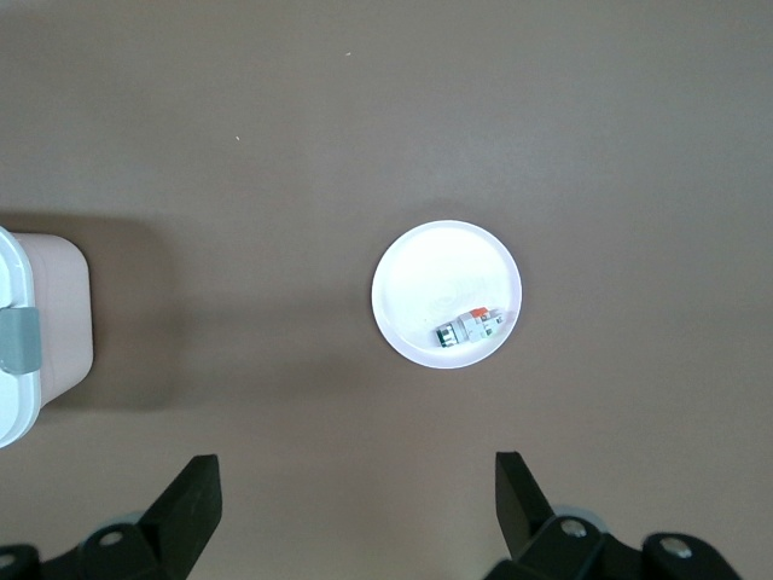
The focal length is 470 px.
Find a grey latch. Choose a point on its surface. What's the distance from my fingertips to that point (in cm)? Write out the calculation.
Where the fingertips would meet: pixel (358, 462), depth ~ 16.4 cm
Grey latch: pixel (19, 323), depth ~ 44.4 cm
Ahead = object depth - fingertip depth = 44.4 - 16.4 = 28.0 cm
Right of the fingertips ~ -34.4 cm
Down from the fingertips ~ -3.0 cm
Distance = sqrt(ahead**2 + right**2 + down**2) = sqrt(28.0**2 + (-34.4)**2 + (-3.0)**2) = 44.5 cm
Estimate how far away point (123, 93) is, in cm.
56.5
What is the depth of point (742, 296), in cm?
58.9
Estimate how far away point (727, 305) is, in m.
0.591
